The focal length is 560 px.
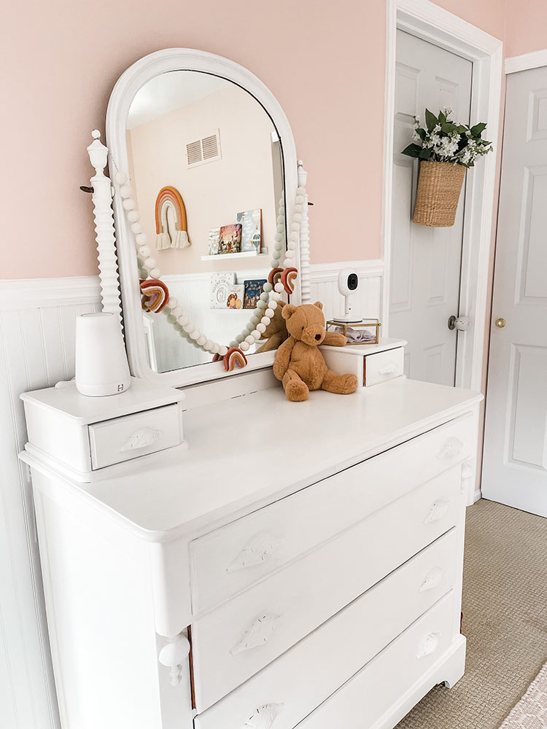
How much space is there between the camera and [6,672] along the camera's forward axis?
4.23 feet

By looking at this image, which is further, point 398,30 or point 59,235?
point 398,30

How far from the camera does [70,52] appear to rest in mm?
1198

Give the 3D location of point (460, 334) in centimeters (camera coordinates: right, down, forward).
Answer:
(93, -15, 278)

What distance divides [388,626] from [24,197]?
1.32 metres

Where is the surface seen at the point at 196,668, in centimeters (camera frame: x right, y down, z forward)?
(-13, 53, 98)

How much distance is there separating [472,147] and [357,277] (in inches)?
35.6

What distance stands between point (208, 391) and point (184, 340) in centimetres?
17

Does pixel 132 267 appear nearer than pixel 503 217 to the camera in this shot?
Yes

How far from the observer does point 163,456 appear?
3.76 ft

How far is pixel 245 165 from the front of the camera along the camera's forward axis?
152 centimetres

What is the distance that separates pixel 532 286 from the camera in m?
2.65

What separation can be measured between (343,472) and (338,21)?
1.44 m

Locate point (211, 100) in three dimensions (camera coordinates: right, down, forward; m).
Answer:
(-0.16, -0.67, 1.43)

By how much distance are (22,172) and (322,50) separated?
1.05 meters

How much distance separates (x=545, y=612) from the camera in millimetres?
2084

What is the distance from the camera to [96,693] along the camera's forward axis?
1188mm

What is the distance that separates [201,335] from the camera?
4.82ft

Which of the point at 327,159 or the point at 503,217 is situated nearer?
the point at 327,159

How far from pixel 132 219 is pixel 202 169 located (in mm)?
255

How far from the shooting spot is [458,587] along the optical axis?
66.2 inches

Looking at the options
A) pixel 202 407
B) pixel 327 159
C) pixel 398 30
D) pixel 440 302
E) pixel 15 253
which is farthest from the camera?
pixel 440 302

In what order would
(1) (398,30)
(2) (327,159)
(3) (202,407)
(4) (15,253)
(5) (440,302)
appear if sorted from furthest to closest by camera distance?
1. (5) (440,302)
2. (1) (398,30)
3. (2) (327,159)
4. (3) (202,407)
5. (4) (15,253)
